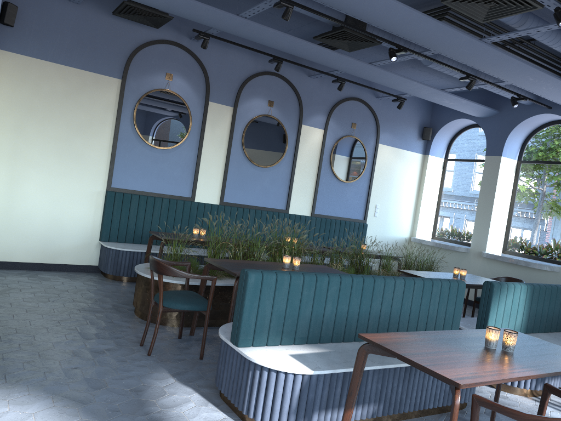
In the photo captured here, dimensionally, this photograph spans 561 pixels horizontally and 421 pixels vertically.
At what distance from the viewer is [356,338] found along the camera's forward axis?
12.0 feet

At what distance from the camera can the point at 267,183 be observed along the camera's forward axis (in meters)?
8.03

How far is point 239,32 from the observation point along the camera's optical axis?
608 cm

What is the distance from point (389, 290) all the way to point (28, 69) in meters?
5.17

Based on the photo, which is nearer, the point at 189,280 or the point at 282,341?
the point at 282,341

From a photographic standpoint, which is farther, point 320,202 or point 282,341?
point 320,202

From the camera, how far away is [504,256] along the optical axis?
25.8 feet

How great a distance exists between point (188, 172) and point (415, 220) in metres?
4.95

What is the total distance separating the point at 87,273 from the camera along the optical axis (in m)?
6.63

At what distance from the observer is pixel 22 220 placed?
620 centimetres

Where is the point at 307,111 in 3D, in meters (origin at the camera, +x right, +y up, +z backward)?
(0.45, 1.69, -8.28)

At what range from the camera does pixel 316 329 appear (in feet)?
11.3

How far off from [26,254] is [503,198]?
300 inches

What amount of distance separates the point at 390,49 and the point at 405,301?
11.1 feet

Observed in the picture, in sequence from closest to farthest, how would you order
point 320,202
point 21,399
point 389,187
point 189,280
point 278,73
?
point 21,399 → point 189,280 → point 278,73 → point 320,202 → point 389,187

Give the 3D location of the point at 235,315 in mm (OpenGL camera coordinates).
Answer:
(-297, -688, -3188)

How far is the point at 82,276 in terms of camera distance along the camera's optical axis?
21.1ft

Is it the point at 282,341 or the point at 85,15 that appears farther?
the point at 85,15

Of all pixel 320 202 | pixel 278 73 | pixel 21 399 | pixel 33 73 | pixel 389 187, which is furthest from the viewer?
pixel 389 187

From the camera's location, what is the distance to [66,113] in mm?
6323

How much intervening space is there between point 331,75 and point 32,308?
5444mm

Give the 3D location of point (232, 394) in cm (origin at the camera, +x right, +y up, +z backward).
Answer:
(-31, -120, -316)

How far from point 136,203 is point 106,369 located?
3.60 m
